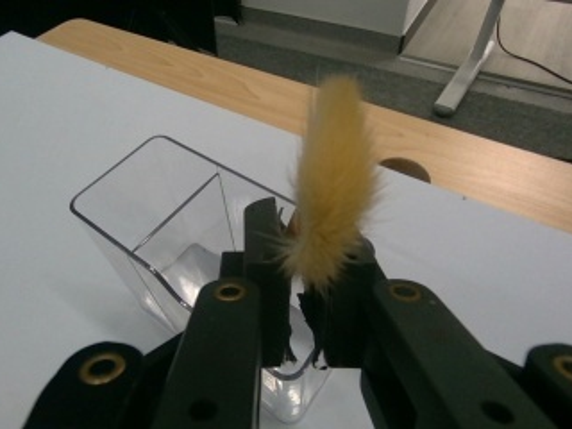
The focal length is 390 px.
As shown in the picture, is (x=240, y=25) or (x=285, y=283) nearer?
(x=285, y=283)

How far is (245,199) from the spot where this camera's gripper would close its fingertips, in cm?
8.4

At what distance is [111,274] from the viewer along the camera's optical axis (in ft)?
0.870

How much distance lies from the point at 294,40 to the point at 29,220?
5.251 feet

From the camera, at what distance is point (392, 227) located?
0.285 metres

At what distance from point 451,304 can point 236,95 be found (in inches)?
11.99

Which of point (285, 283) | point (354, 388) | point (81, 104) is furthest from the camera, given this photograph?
point (81, 104)

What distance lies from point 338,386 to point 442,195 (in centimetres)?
16.5

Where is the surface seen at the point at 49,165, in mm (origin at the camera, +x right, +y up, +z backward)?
(-214, 45, -335)

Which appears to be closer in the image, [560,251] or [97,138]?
[560,251]

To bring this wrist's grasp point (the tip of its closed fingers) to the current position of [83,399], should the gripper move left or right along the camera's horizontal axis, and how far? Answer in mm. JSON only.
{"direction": "left", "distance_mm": 27}

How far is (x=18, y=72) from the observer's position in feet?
1.417

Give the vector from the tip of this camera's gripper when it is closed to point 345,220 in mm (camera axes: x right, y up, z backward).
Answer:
(12, 5, 33)

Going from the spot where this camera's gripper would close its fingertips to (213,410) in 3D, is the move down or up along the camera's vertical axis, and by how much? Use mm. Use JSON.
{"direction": "down", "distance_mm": 19}

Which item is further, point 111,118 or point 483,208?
point 111,118

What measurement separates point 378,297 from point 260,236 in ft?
0.098

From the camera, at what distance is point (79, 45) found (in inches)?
19.98

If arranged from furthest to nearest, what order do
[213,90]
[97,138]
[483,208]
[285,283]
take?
[213,90] → [97,138] → [483,208] → [285,283]

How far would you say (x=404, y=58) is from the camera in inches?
61.50

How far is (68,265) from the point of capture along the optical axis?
10.65 inches

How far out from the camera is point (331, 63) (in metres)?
1.572

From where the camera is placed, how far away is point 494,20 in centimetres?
139.0

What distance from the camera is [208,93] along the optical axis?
432mm

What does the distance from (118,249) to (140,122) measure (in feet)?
0.801

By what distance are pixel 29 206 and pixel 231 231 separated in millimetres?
197

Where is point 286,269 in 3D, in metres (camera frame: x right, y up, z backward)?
(0.000, -0.011, -0.082)

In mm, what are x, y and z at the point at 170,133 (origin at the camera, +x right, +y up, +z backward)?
(-109, 77, -359)
